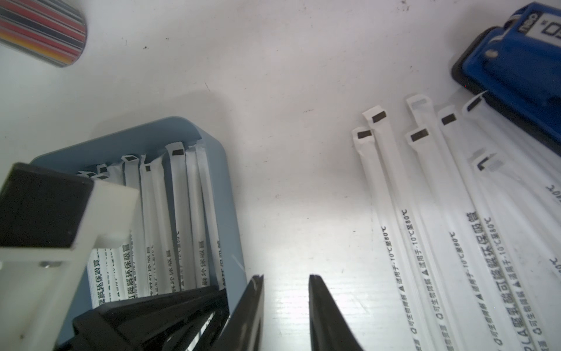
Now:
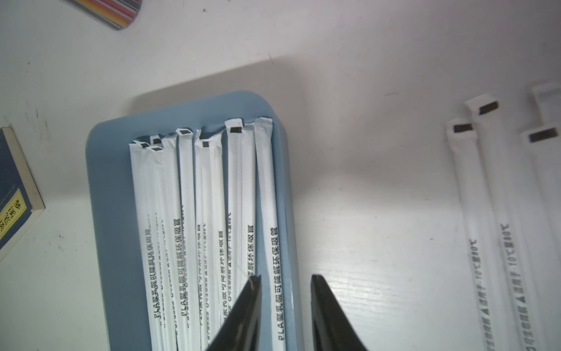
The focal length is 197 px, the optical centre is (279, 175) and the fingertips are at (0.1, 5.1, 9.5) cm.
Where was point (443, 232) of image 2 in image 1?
[362, 224]
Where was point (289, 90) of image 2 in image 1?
[224, 113]
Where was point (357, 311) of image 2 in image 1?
[302, 309]
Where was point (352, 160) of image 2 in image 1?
[282, 169]
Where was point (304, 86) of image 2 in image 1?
[236, 109]
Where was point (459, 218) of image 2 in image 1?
[372, 210]
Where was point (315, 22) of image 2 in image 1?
[241, 55]
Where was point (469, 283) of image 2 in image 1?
[388, 266]
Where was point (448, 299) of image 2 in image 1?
[373, 283]
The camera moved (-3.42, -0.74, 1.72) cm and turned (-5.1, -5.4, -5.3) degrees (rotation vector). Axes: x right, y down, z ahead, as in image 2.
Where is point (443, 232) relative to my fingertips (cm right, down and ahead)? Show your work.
In image 1: (362, 224)
Lens distortion: small
Without the rotation = (362, 224) rotated by (5.1, 5.4, 5.3) degrees = (379, 216)
Shift in x = 379 − 443 = -64 px
Pixels from centre = 379 − 279 = 100 px
Depth = (focal length × move right − pixels from centre × move ahead) ÷ shift = (197 × (-3.42) − 100 × 1.72) ÷ (-64) = (-673.74 − 172) ÷ (-64) = -845.74 ÷ (-64) = 13.2 cm
Right of the camera ≈ 11.0 cm
Down from the camera ≈ 3.6 cm
Offset = (right, down, depth) − fingertips = (11.0, 3.6, 13.2) − (0.1, 5.1, 9.5) = (10.9, -1.5, 3.7) cm
Between the fingers? no
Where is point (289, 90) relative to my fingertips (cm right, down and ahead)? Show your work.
In image 1: (224, 113)
Lens distortion: small
Without the rotation = (224, 113) rotated by (5.1, 5.4, 5.3) degrees = (249, 91)
Shift in x = 249 − 289 = -40 px
Pixels from centre = 249 − 279 = -30 px
Depth = (focal length × move right − pixels from centre × move ahead) ÷ shift = (197 × (-3.42) − (-30) × 1.72) ÷ (-40) = (-673.74 − (-51.6)) ÷ (-40) = -622.14 ÷ (-40) = 15.6 cm
Right of the camera ≈ 0.8 cm
Down from the camera ≈ -6.3 cm
Offset = (right, down, depth) − fingertips = (0.8, -6.3, 15.6) − (0.1, 5.1, 9.5) = (0.7, -11.4, 6.1) cm
Between the fingers? no
